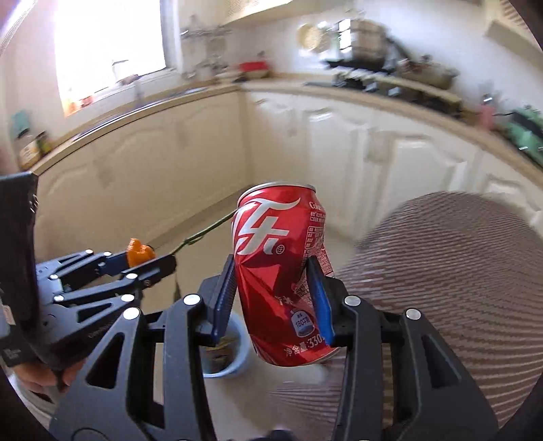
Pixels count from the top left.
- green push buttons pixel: not found
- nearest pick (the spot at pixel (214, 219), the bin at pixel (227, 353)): the bin at pixel (227, 353)
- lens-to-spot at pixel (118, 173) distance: 80.6 cm
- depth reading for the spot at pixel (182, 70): 121.9 cm
